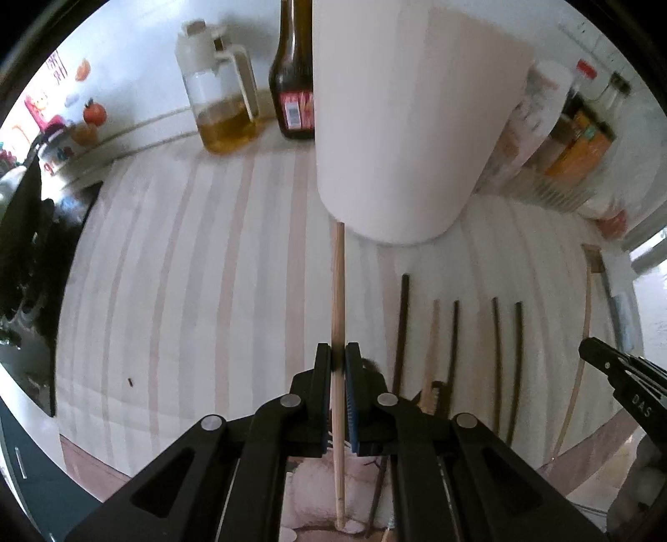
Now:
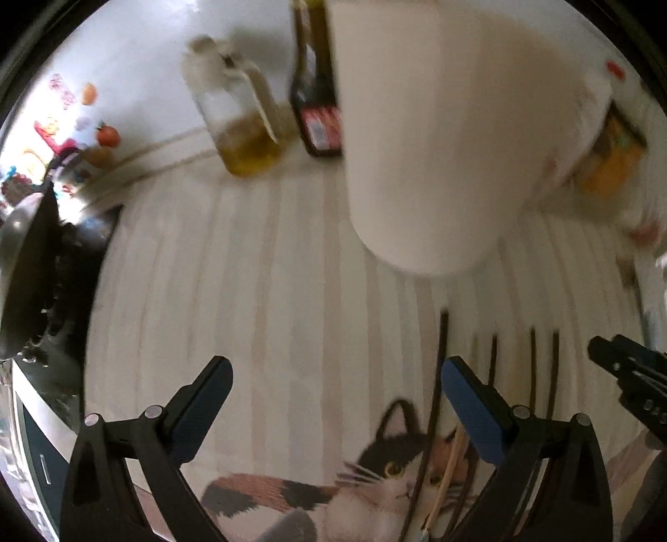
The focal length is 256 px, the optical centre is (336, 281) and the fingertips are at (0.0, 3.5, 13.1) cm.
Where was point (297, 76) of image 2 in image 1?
[278, 63]
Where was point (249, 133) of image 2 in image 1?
[229, 112]
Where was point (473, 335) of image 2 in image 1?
[435, 300]
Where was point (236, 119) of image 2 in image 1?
[219, 98]
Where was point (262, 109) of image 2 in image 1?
[244, 90]
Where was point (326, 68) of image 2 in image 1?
[306, 56]
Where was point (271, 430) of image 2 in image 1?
[234, 390]
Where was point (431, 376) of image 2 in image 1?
[393, 336]
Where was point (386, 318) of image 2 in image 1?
[349, 280]
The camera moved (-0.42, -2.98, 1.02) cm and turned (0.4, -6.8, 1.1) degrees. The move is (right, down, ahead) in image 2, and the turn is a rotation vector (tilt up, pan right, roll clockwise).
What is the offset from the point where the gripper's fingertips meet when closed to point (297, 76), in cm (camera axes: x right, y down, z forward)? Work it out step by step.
In image 1: (278, 63)
Lens distortion: too large to triangulate
Estimated depth: about 18.6 cm
Right of the camera: about -3.8 cm
Down from the camera: about -19.8 cm
Offset = (right, down, depth) - fingertips = (-3.8, -19.8, 18.6) - (0.0, 3.5, 13.1) = (-3.8, -23.3, 5.5) cm
Between the fingers? no
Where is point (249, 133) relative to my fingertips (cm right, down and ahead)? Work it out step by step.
In image 1: (229, 112)
Lens distortion: too large to triangulate
Estimated depth: about 23.5 cm
Right of the camera: about -9.7 cm
Down from the camera: about -16.3 cm
Offset = (right, down, depth) - fingertips = (-9.7, -16.3, 23.5) - (0.0, 3.5, 13.1) = (-9.7, -19.8, 10.4) cm
Between the fingers? no
